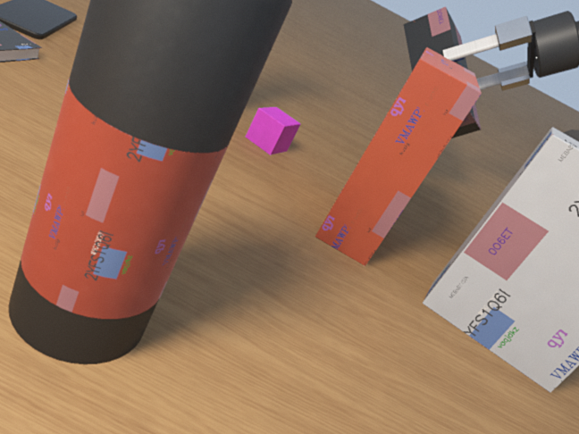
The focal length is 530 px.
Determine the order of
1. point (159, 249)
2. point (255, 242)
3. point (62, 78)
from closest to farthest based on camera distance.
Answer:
point (159, 249) → point (255, 242) → point (62, 78)

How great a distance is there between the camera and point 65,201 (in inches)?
10.55

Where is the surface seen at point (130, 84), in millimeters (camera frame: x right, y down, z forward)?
(-70, -59, 234)

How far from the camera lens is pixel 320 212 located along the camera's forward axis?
0.650m

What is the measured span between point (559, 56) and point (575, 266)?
0.393m

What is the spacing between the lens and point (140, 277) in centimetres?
29.6

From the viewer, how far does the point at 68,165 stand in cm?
26.1

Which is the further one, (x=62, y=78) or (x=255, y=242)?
(x=62, y=78)

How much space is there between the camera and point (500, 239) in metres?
0.527

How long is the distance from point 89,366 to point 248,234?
239mm

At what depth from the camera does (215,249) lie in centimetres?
48.4

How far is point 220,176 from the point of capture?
609mm

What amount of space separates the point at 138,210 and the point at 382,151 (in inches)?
12.83

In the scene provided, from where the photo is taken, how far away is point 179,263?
1.452 feet

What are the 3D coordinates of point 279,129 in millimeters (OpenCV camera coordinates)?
(-14, -117, 713)

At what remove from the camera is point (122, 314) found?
12.11 inches

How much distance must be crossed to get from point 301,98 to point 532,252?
24.39 inches

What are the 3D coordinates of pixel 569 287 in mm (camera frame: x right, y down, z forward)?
(264, 66, 512)

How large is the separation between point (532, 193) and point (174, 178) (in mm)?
371

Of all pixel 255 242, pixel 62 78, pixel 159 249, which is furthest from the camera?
pixel 62 78

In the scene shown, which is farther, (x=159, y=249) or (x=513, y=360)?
(x=513, y=360)

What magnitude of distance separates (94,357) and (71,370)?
15 millimetres
